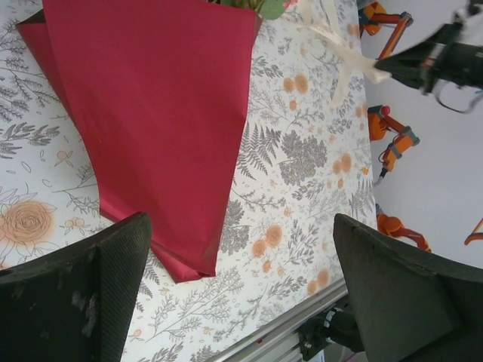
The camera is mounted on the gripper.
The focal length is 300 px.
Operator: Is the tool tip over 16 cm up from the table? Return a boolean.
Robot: true
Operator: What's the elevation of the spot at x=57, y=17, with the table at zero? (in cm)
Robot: 6.4
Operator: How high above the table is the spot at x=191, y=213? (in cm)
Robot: 4.1
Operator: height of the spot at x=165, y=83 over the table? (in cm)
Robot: 4.4
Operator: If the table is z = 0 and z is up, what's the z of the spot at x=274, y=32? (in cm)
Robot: 0.0
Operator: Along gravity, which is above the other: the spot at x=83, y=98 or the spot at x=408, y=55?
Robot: spot at x=408, y=55
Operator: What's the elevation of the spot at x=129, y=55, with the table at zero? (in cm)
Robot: 5.3
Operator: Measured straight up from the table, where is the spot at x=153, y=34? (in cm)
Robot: 5.3
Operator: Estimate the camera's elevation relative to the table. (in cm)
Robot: 37.4
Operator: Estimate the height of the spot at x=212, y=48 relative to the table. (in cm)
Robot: 5.2
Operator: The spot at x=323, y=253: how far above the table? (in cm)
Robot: 0.0
